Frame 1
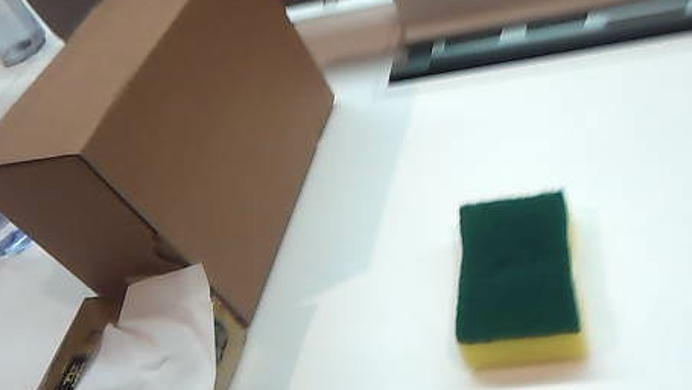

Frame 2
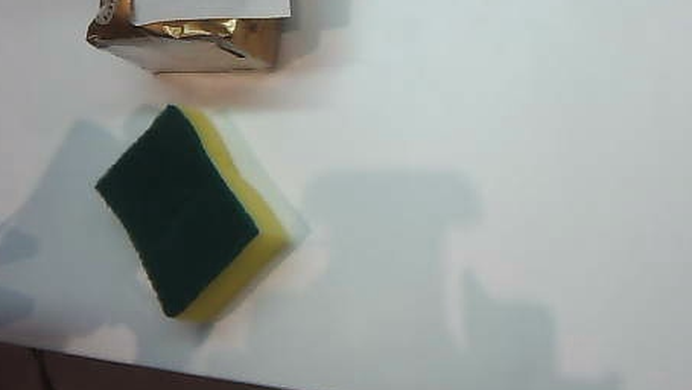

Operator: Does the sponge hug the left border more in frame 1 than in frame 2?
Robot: no
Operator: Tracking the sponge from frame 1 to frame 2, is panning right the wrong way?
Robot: yes
